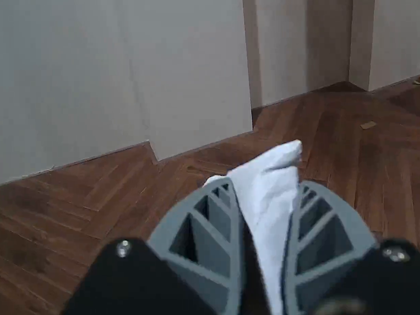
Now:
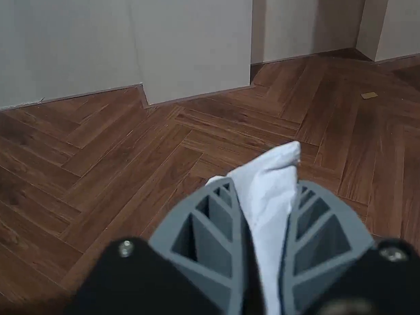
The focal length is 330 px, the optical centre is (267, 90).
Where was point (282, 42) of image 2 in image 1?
[278, 84]
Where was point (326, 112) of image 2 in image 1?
[330, 146]
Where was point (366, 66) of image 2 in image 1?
[361, 98]
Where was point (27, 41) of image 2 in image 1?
[35, 112]
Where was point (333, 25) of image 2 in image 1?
[324, 63]
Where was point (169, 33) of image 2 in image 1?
[172, 90]
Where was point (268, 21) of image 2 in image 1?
[262, 66]
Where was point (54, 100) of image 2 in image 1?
[65, 167]
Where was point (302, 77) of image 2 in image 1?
[302, 116]
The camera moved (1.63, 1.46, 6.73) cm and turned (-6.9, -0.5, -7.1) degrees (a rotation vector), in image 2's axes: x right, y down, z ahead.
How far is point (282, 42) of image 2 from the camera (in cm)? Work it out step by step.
Same point in image 1: (278, 84)
Lens distortion: small
With the camera's turn undone = (278, 84) rotated by (6.9, 0.5, 7.1) degrees = (284, 46)
Parallax in y = 46 - 42 = 4 px, too small to triangulate
Depth by eye ~ 183.9 cm
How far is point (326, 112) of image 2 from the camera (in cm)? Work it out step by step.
Same point in image 1: (330, 146)
Lens distortion: small
With the camera's turn undone = (330, 146) rotated by (6.9, 0.5, 7.1) degrees = (327, 113)
Parallax in x = 327 - 326 = 1 px, too small to triangulate
Depth by eye ~ 147.9 cm
